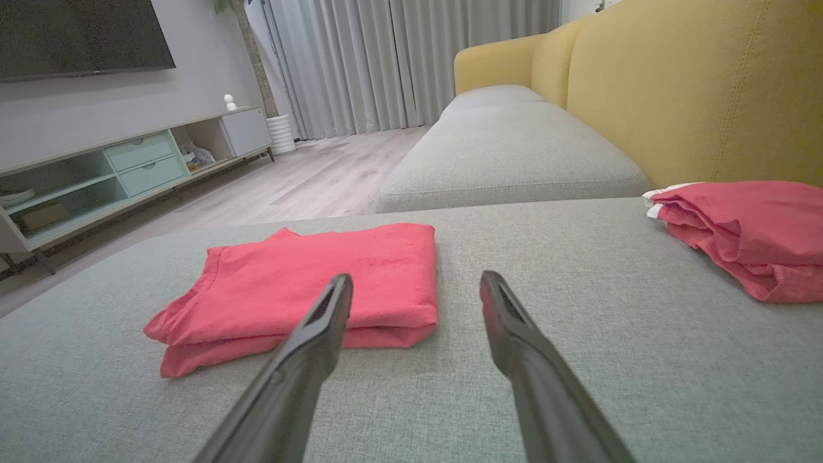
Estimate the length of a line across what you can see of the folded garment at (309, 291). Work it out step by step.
Actual span ≈ 21.2 cm
Endpoints: (160, 311), (435, 276)
Span in pixels = √((435 − 160)² + (311 − 276)²) = 277 px
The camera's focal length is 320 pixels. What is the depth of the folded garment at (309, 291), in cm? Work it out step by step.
Depth = focal length × actual span / span in pixels = 320 × 21.2 / 277 = 24.5 cm
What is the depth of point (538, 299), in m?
0.240
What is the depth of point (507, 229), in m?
0.346
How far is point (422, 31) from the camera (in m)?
3.067
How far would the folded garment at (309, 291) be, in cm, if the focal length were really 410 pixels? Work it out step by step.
Depth = focal length × actual span / span in pixels = 410 × 21.2 / 277 = 31.4 cm
